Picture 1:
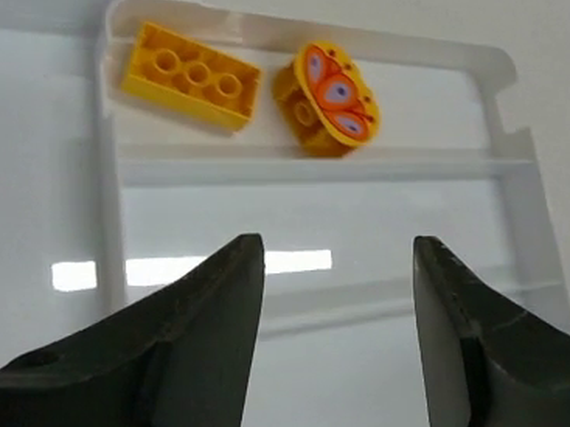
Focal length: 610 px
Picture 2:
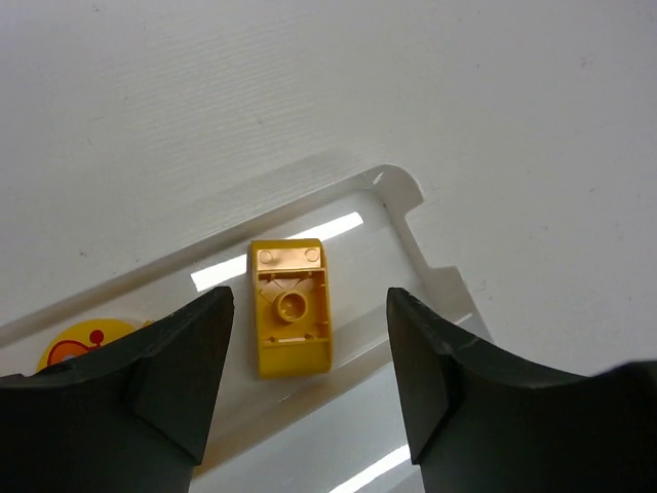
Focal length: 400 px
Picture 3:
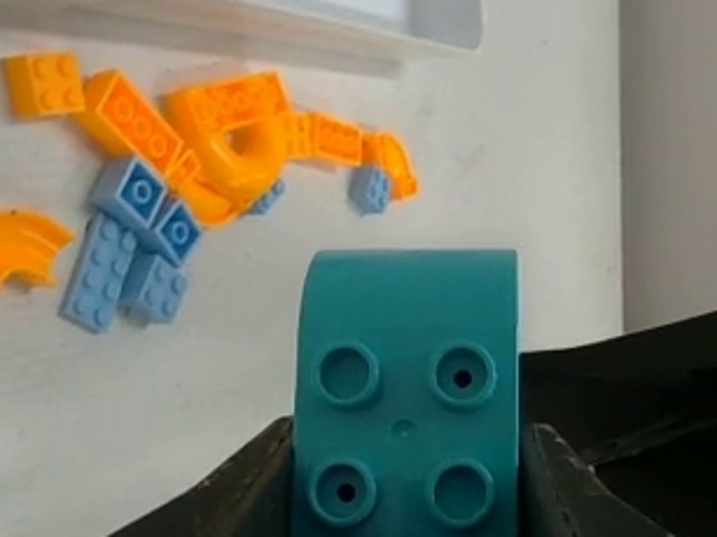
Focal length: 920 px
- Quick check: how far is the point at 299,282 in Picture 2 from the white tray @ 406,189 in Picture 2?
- About 8 cm.
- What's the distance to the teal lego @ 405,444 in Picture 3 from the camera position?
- About 13 cm.
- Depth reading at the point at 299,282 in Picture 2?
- About 17 cm.
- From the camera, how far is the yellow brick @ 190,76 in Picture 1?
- About 31 cm.
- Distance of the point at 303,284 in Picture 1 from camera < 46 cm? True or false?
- True.
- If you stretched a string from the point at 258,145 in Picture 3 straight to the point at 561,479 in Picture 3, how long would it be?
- About 24 cm.
